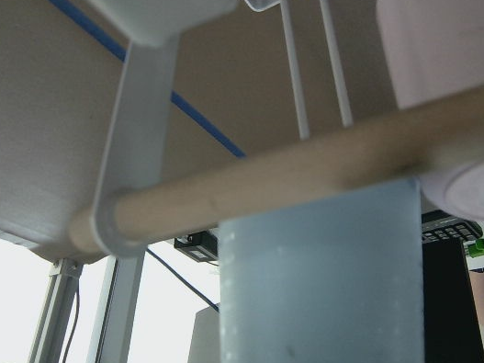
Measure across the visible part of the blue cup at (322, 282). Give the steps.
Physical span ≈ 5.4 cm
Opposite edges: (221, 282), (422, 282)
Apparent span = 422 - 221 = 201 px
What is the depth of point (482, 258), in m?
0.936
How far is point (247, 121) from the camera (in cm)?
35.2
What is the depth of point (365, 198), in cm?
10.2
